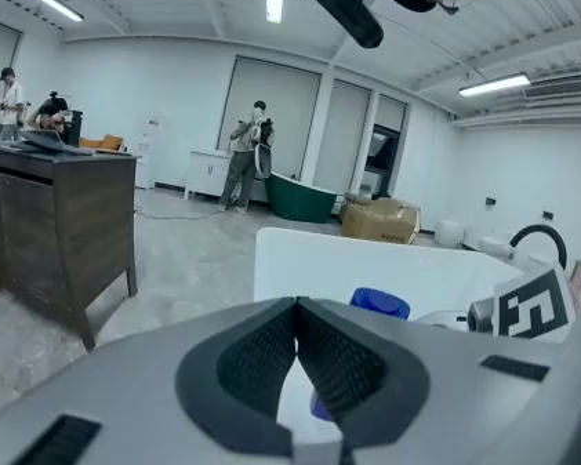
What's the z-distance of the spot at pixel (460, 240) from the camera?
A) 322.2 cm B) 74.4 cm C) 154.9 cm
A
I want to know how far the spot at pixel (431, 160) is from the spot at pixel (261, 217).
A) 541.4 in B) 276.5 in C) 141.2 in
C
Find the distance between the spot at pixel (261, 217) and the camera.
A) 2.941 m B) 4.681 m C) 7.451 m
A
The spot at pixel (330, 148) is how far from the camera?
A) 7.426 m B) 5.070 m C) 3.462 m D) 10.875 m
C
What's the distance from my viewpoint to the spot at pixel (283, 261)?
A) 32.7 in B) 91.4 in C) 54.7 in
A
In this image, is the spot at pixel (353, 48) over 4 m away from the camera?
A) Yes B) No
B
